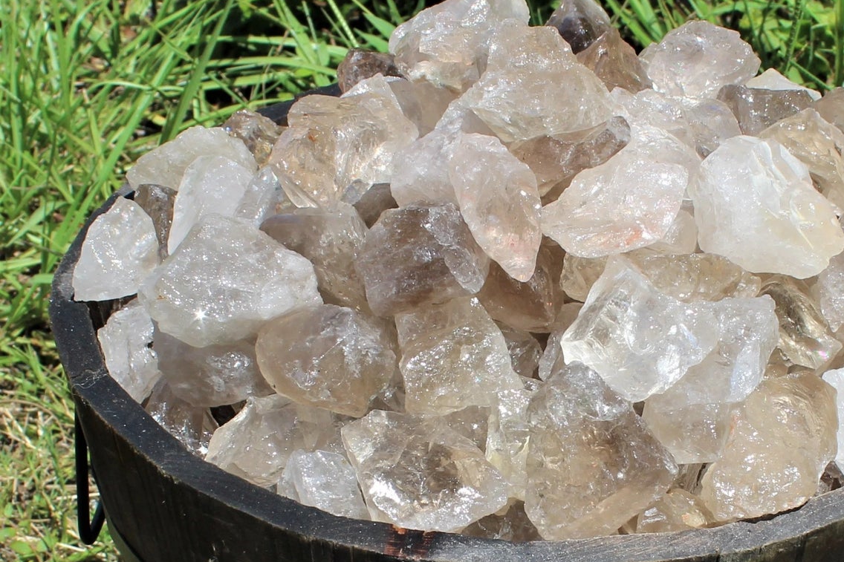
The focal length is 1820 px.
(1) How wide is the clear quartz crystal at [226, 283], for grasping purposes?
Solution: 6.0 centimetres
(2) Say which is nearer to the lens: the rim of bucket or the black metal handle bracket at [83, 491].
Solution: The rim of bucket
